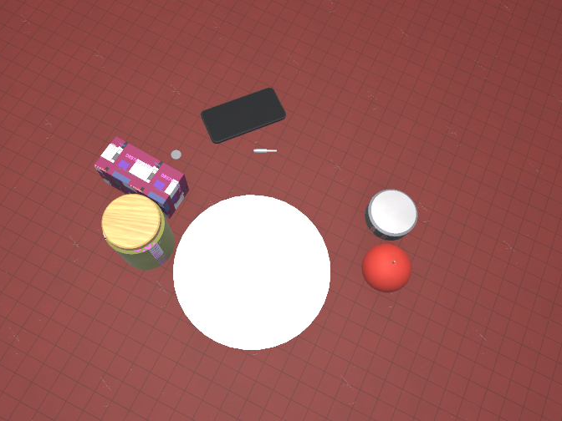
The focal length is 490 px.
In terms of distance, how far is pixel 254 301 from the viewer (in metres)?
0.801

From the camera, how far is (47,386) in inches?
29.21

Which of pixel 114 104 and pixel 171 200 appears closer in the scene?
pixel 171 200

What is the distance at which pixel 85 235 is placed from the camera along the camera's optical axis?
0.821 meters

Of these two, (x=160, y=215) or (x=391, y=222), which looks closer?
(x=160, y=215)

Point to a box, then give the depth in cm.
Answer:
[142, 175], 78.3 cm

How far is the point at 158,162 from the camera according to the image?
0.792 metres

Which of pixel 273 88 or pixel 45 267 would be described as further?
pixel 273 88

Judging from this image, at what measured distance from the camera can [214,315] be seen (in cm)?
78.3

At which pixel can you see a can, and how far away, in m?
(390, 215), 0.833 m

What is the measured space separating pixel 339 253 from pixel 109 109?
1.620ft

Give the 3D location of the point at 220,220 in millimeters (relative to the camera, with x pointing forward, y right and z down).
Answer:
(833, -103, 16)

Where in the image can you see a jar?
[138,231]

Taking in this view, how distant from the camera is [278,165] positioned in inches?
34.89

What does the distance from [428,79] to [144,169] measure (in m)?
0.572

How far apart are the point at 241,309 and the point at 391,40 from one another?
24.05 inches

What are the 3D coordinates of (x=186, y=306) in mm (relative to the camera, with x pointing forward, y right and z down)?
(776, -149, 153)

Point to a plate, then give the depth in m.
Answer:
[252,272], 0.816 m

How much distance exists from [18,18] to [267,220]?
2.076ft

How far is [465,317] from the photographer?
0.821 metres

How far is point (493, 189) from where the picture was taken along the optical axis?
0.900 meters
